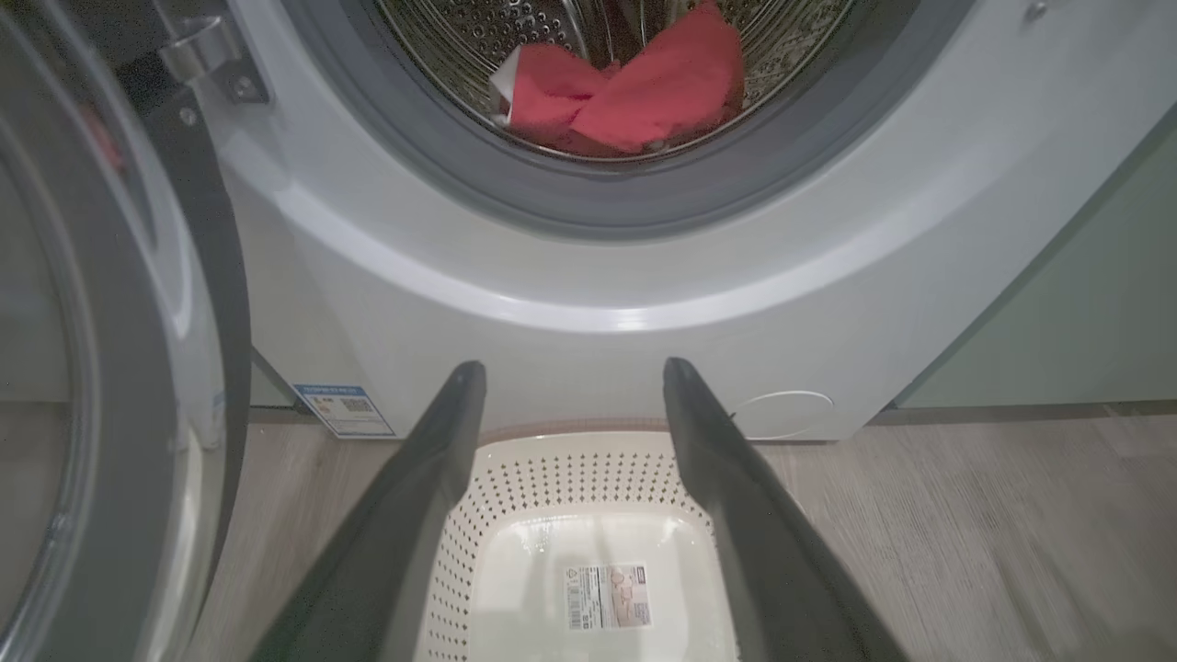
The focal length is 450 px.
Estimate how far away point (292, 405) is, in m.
0.513
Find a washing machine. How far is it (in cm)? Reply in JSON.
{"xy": [786, 249], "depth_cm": 33.5}
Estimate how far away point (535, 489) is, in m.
0.494
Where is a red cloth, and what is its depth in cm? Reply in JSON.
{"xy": [586, 111], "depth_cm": 33.2}
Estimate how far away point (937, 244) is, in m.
0.307
